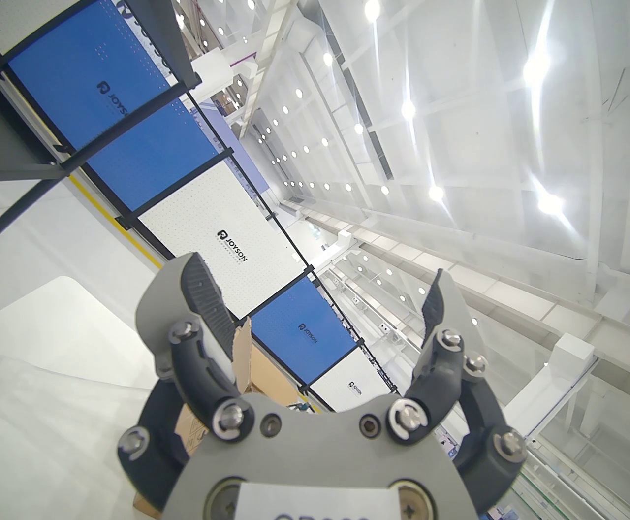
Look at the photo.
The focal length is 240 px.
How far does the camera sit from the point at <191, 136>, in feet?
6.6 feet

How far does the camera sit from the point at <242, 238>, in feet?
8.1 feet

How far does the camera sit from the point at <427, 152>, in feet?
28.2 feet

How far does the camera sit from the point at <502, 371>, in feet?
26.7 feet

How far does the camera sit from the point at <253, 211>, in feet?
7.9 feet

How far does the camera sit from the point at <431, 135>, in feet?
26.1 feet

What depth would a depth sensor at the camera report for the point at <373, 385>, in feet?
12.7 feet

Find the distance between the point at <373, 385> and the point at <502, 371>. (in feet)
24.1 feet

